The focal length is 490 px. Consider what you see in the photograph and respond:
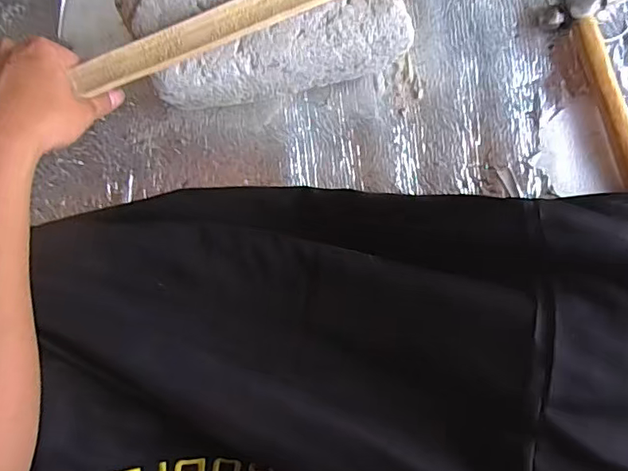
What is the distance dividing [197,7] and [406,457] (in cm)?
38.6

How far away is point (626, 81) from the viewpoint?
469mm

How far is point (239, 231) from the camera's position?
1.336ft

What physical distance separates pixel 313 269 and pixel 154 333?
13.1 centimetres

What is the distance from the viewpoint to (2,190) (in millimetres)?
313

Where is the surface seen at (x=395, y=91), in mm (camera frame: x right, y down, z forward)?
(82, -145, 502)

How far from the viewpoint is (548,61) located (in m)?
0.481

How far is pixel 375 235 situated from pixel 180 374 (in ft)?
0.587

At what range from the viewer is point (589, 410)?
0.291 m

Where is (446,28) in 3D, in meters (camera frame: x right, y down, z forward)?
(0.132, -0.205, 0.493)

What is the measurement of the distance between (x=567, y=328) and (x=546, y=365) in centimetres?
2.5

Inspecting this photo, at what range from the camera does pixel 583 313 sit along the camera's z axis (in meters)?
0.294

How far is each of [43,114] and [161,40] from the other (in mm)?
115

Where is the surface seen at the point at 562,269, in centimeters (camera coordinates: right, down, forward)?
(15.3, 2.1, 30.3)

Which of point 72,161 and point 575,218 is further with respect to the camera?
point 72,161

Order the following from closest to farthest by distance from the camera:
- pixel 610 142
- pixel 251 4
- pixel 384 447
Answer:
pixel 384 447 < pixel 251 4 < pixel 610 142

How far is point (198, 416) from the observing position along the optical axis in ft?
1.192

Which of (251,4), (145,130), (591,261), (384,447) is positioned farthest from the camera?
(145,130)

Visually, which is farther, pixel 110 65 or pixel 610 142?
pixel 610 142

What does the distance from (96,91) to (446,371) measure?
34.5 cm

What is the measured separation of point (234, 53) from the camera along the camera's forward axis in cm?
41.6

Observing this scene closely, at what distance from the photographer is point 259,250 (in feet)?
1.294
